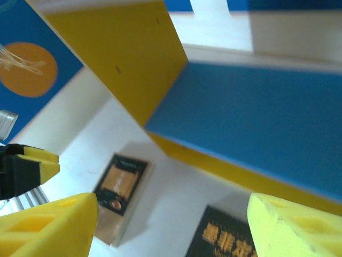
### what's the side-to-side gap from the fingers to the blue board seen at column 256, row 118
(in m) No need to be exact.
0.14m right.

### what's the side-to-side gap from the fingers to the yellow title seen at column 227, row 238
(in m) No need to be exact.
0.10m right.

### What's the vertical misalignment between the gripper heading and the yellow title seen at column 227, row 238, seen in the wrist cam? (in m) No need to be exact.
0.27m down.

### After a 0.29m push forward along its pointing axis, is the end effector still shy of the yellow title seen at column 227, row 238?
No.

